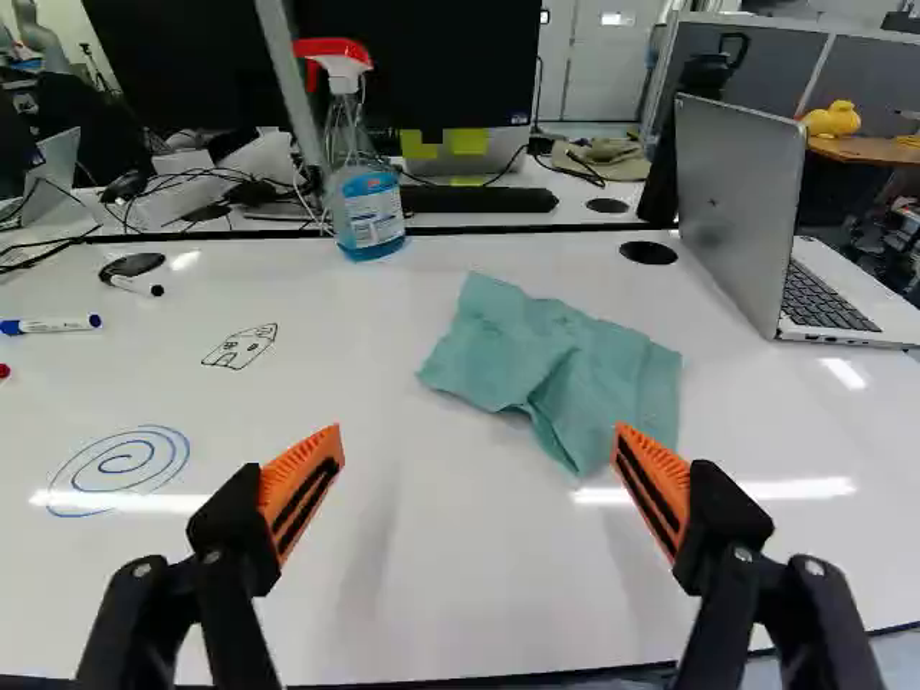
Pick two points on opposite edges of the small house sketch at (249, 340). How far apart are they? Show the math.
True size ≈ 7.7 cm
Edges: (217, 367), (272, 323)
Size in the image = √((272 - 217)² + (367 - 323)²) = 70 px
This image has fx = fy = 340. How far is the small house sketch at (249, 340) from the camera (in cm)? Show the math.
Depth = focal length × true size / size in the image = 340 × 7.7 / 70 = 37.4 cm
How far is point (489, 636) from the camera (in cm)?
18.8
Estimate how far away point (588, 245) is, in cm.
58.4
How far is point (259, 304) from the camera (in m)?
0.45
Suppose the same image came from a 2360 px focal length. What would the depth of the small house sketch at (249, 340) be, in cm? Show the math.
Depth = focal length × true size / size in the image = 2360 × 7.7 / 70 = 259.6 cm
